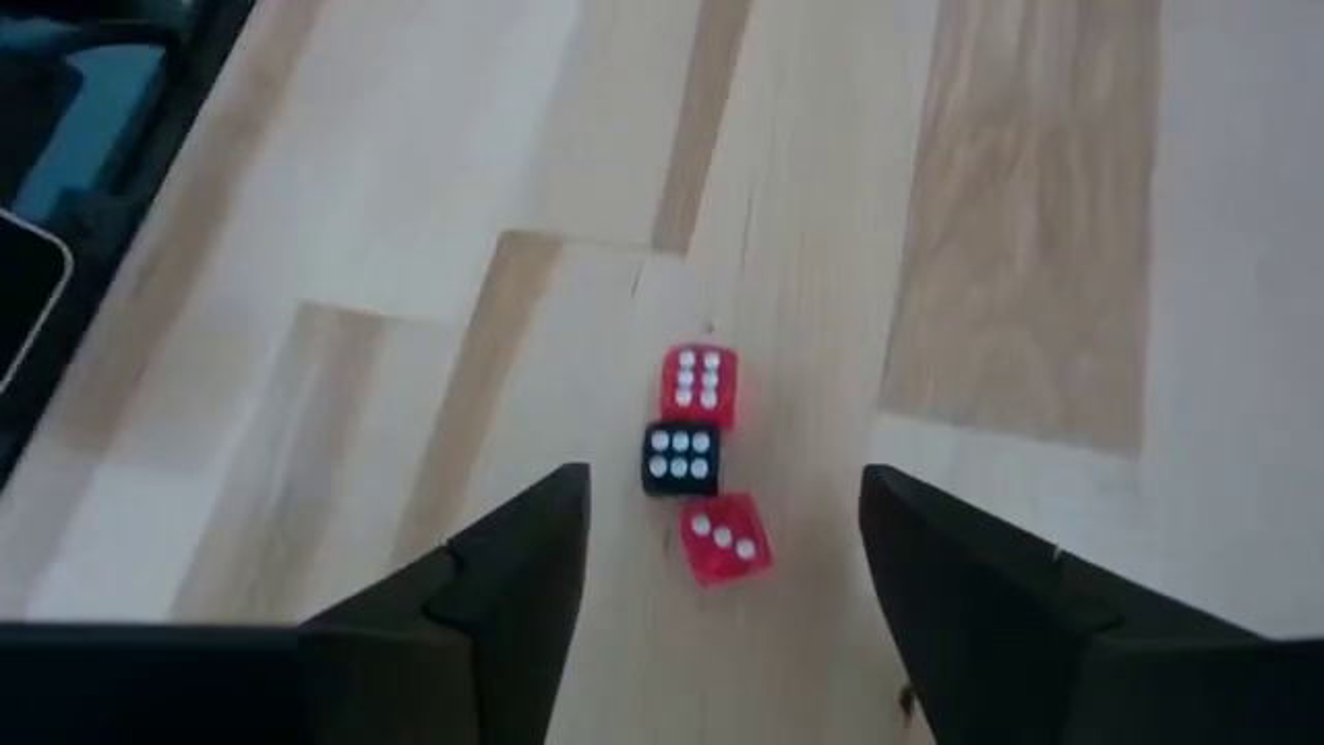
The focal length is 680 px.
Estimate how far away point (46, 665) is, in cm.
3.6
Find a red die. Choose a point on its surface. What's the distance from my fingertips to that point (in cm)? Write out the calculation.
Where the fingertips would meet: pixel (734, 492), depth ~ 10.9 cm
Red die: pixel (729, 551), depth ~ 11.5 cm
Forward = object depth - fingertip depth = 11.5 - 10.9 = 0.6 cm
Right of the fingertips ~ 0.0 cm
Down from the fingertips ~ 1.1 cm
Straight-line distance = sqrt(forward**2 + right**2 + down**2) = sqrt(0.6**2 + 0.0**2 + 1.1**2) = 1.3 cm
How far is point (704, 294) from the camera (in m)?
0.14
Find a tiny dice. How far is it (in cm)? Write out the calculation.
Pixel: (683, 443)
Edge pixels: (642, 458), (718, 458)
Span in the image = 718 - 642 = 76 px
True span ~ 1.4 cm
Distance from the camera = focal length * true span / span in the image = 680 * 1.4 / 76 = 12.5 cm
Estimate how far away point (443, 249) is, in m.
0.16
